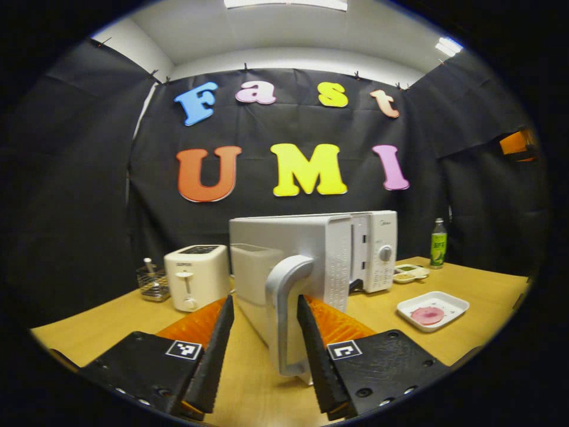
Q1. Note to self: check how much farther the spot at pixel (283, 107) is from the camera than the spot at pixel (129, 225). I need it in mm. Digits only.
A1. 211

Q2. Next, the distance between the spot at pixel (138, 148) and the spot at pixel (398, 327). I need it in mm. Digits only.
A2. 1222

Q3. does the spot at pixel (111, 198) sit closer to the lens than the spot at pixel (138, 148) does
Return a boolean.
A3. True

